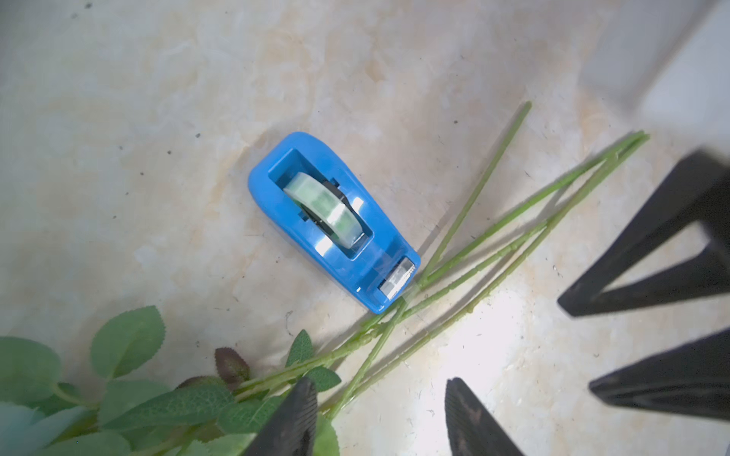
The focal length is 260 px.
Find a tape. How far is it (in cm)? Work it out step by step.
Location: (305, 190)
Edges: (293, 177), (356, 239)
Span in pixels = sqrt((356 - 293)**2 + (239 - 177)**2) = 88 px
True span ~ 4.8 cm
Depth = focal length * true span / span in pixels = 260 * 4.8 / 88 = 14.2 cm
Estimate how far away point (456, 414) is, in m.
0.08
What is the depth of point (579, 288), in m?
0.12
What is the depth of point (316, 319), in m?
0.18
